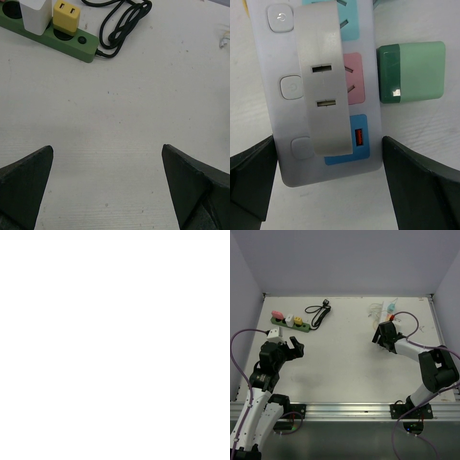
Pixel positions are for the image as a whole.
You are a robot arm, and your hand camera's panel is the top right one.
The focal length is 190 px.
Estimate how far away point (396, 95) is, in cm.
14.3
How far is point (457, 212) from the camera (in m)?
0.06
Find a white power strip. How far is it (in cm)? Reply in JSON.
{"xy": [271, 96], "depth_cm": 12.2}
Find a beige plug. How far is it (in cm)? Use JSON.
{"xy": [324, 86], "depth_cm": 11.1}
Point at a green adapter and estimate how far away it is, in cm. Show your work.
Position in the image: (410, 72)
Edge pixels: (410, 42), (414, 101)
Span in pixels = √((414 − 410)² + (101 − 42)²) = 59 px
Actual span ≈ 4.4 cm
Distance from the camera = focal length × actual span / span in pixels = 190 × 4.4 / 59 = 14.2 cm
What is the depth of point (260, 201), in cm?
10.7
